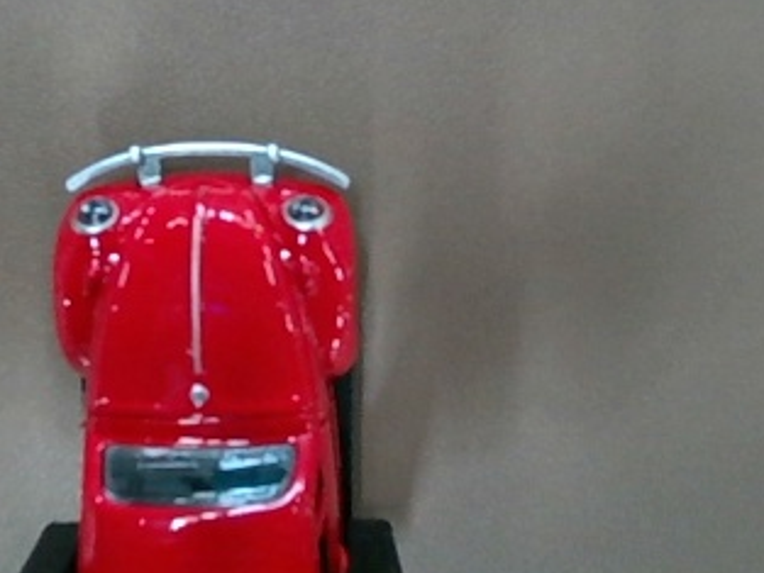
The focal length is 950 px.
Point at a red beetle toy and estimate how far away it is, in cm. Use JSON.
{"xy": [203, 284], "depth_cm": 13.5}
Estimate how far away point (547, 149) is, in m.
0.152
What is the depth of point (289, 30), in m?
0.149
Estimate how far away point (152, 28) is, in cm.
15.0
